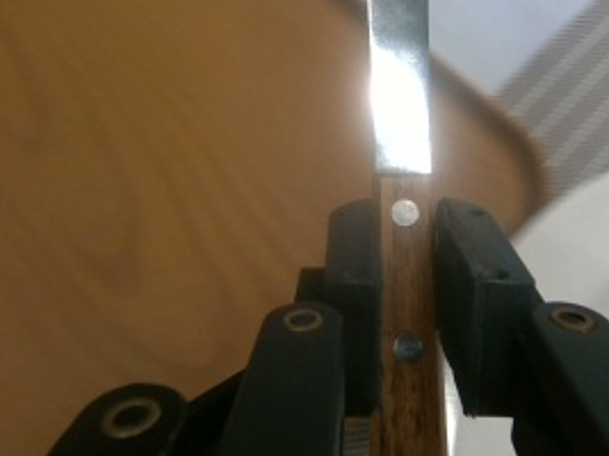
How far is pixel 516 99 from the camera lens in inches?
7.78

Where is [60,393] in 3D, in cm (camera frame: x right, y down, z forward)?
(-8.4, 5.7, 18.4)

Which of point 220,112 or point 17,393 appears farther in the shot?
point 220,112

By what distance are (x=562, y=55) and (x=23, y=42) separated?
243 mm

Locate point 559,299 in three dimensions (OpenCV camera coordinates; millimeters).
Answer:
(77, 22, 142)

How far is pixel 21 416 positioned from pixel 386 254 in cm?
15.7

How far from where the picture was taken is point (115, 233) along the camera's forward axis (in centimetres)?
20.2

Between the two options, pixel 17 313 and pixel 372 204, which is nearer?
pixel 372 204

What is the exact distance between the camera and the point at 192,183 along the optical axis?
0.204m

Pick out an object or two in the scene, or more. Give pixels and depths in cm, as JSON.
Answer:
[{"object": "wooden-handled knife", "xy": [404, 283], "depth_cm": 8.9}]

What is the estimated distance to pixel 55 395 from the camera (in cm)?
18.4

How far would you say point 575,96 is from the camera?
0.194 metres

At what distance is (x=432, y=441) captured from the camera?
0.085m

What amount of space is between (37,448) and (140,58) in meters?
0.159

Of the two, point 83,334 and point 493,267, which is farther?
point 83,334

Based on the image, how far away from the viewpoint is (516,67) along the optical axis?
203 millimetres

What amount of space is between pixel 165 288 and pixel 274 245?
0.043 metres

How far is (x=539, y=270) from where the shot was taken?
14.4 cm
